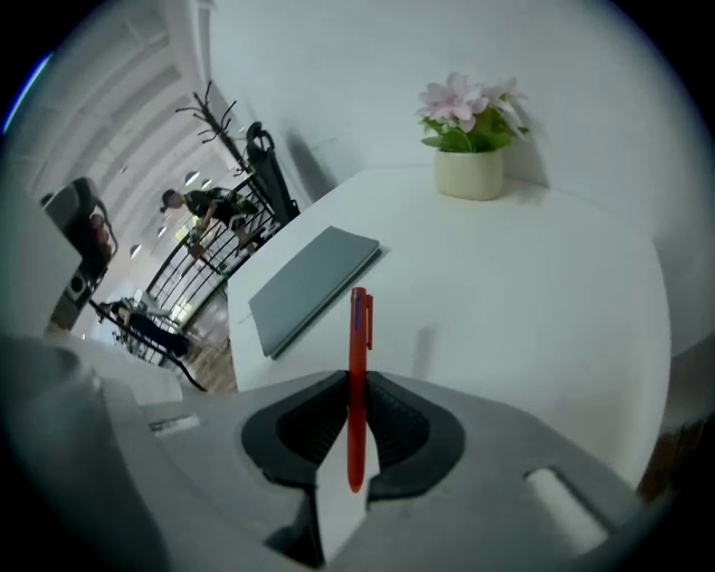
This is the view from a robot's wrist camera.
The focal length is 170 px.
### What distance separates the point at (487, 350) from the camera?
Roughly 12.0 centimetres from the viewpoint.

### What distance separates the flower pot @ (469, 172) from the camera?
Roughly 21.7 centimetres from the viewpoint.

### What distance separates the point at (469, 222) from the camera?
Roughly 21.9 centimetres from the viewpoint.

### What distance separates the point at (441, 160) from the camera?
Roughly 24.1 centimetres from the viewpoint.

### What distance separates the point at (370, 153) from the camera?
Roughly 50.7 centimetres from the viewpoint.

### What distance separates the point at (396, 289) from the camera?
Roughly 19.8 centimetres from the viewpoint.

